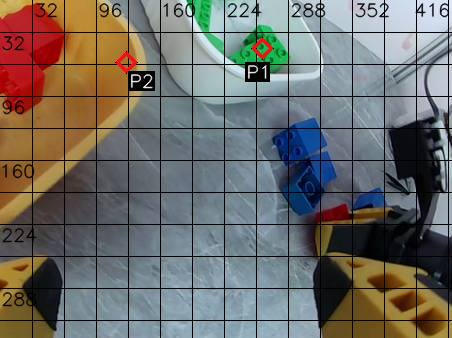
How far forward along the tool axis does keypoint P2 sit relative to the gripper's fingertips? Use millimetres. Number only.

112

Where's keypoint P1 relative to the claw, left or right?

right

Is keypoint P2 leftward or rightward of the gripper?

left

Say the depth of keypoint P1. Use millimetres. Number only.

270

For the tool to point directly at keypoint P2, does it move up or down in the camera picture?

up

